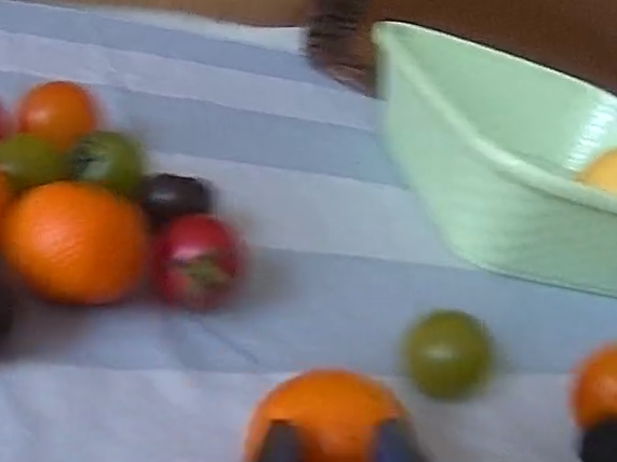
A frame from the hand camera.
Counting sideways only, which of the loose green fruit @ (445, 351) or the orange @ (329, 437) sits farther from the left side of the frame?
the loose green fruit

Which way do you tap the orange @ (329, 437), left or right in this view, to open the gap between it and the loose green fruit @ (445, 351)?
left

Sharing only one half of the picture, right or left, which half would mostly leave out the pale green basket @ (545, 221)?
left

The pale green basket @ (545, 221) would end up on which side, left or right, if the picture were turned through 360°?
right

